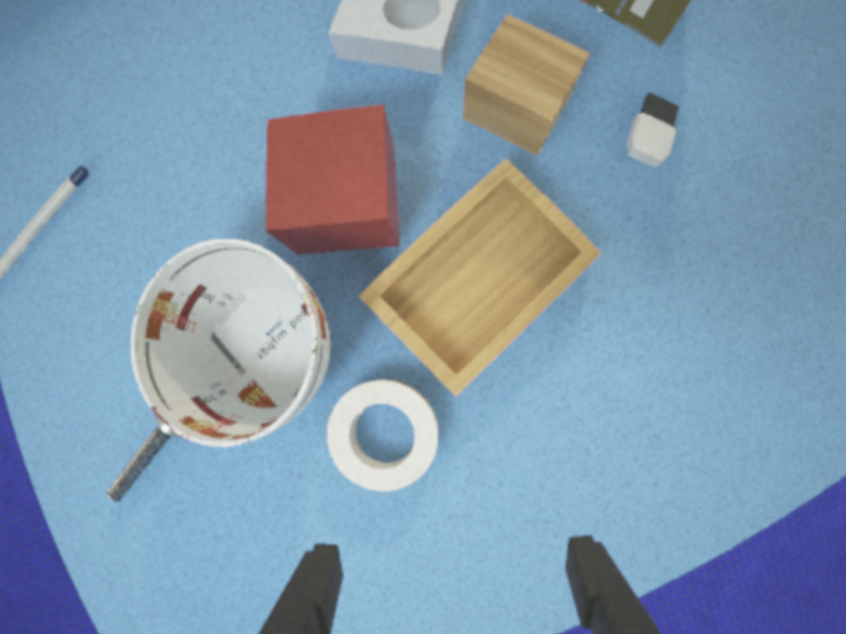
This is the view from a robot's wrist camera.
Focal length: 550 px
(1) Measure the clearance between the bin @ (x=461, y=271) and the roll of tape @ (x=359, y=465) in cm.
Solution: 1.2 centimeters.
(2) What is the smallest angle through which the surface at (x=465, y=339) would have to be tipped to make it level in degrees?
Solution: 0°.
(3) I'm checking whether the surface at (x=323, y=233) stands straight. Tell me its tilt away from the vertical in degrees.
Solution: 1°.
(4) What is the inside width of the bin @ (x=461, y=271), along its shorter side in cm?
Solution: 5.2 centimeters.
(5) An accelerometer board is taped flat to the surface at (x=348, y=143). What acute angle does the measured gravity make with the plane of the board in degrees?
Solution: 90°.
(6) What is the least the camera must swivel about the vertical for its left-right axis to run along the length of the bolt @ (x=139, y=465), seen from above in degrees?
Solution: 46°.
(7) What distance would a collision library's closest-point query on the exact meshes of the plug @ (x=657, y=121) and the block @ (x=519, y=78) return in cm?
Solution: 3.7 centimeters.
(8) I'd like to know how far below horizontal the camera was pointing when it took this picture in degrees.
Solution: 84°.
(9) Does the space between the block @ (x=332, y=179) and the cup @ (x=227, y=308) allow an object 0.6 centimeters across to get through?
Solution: Yes.
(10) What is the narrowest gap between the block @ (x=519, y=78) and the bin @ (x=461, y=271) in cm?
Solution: 1.9 centimeters.
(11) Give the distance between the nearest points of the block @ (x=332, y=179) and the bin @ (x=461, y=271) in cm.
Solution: 0.8 centimeters.
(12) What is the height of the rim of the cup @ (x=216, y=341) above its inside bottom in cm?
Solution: 6.1 centimeters.
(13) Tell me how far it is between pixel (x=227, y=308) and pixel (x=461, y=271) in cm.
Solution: 12.3 centimeters.
